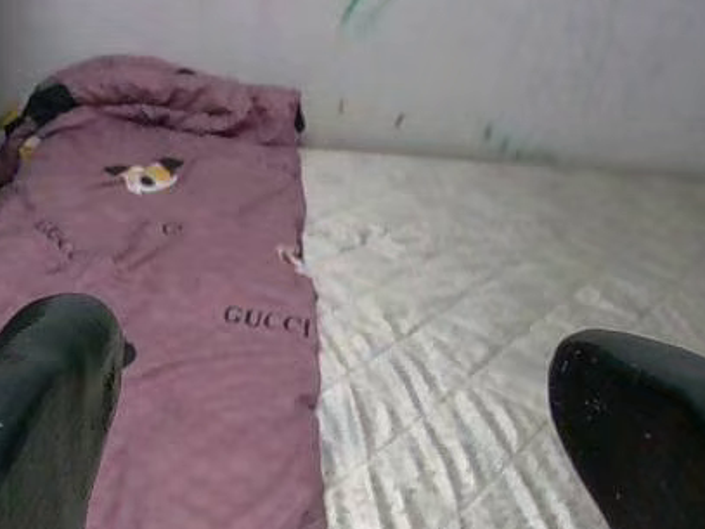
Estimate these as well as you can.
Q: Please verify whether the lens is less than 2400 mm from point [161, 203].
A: yes
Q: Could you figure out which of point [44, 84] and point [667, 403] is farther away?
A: point [44, 84]
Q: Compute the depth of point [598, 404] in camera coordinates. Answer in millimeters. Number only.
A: 91
